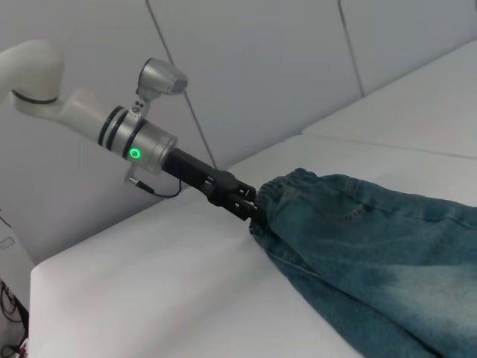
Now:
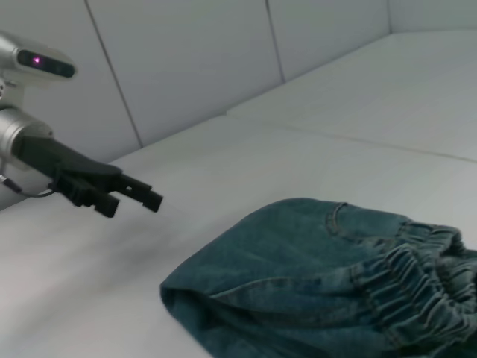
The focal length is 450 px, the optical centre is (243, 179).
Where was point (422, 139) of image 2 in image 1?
out of view
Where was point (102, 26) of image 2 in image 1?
[176, 54]
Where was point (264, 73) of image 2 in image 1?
[342, 87]
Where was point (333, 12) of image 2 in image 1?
[416, 16]
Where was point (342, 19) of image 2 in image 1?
[426, 23]
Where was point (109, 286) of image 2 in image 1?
[185, 325]
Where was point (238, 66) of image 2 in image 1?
[313, 82]
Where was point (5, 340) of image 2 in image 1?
out of view
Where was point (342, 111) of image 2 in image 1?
[433, 123]
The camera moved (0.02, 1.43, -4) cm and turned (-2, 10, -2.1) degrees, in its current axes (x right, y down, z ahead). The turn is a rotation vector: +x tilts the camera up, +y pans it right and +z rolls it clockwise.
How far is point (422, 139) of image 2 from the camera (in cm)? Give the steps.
Match in image 1: out of view, so can't triangulate
Depth by eye ≈ 62.6 cm
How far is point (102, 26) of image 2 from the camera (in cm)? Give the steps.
Match in image 1: (176, 54)
Lens distortion: small
Corrected for the turn = (176, 54) rotated by (2, -10, 2.1) degrees = (97, 27)
Shift in x = 97 − 102 = -5 px, too small to triangulate
Depth by eye ≈ 82.9 cm
